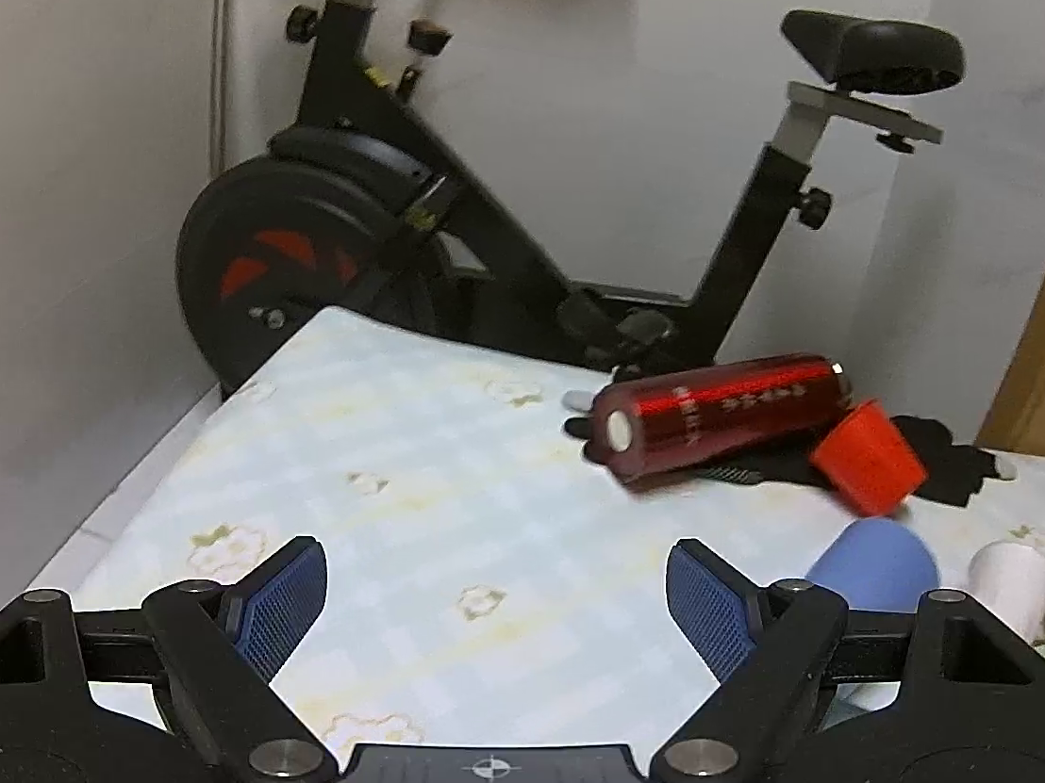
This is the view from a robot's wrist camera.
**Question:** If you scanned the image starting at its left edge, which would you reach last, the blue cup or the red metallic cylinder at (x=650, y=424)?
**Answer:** the blue cup

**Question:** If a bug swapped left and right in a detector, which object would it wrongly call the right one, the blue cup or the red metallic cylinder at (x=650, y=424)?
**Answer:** the red metallic cylinder

